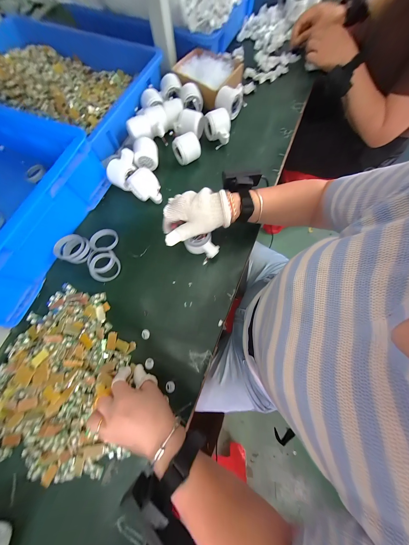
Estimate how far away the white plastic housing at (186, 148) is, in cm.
43.6
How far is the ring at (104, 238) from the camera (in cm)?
39.8
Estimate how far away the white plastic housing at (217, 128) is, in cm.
45.4
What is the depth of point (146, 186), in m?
0.380
